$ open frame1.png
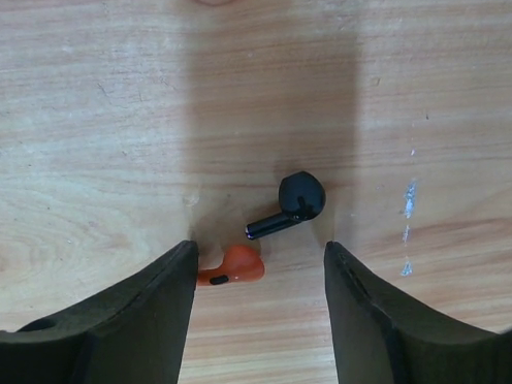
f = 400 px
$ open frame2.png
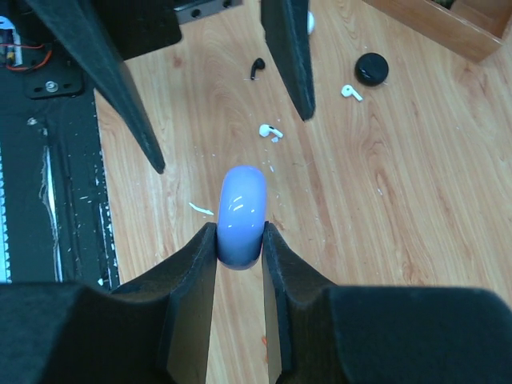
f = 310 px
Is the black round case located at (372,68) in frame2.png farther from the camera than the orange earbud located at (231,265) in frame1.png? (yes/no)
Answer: Yes.
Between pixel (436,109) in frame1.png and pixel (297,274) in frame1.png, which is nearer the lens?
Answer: Pixel (436,109) in frame1.png.
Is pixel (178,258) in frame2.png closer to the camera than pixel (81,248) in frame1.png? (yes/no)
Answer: Yes.
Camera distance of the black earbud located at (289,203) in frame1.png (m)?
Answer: 0.133 meters.
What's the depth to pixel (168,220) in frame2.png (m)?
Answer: 0.389 meters.
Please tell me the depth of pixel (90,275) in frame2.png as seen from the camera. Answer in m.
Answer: 0.367 meters.
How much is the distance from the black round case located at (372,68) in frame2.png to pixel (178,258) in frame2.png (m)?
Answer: 0.437 meters.
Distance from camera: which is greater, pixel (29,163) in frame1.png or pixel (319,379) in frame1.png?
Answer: Pixel (319,379) in frame1.png.
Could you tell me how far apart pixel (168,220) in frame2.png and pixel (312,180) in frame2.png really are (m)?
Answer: 0.193 meters.
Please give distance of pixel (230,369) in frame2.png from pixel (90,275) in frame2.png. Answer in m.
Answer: 0.199 meters.
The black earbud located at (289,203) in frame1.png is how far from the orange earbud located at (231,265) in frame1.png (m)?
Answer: 0.034 meters.
